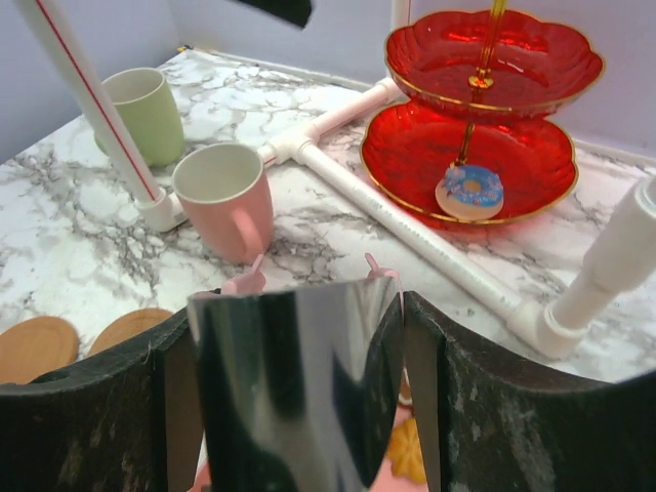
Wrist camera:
- If a horizontal line swept up the image from its bottom edge, which would it touch first, the pink mug at (x=221, y=190) or the green mug at (x=156, y=110)?
= the pink mug
- If the photo were read like a map with north at the top, which of the pink mug at (x=221, y=190) or the green mug at (x=156, y=110) would be further south?
= the pink mug
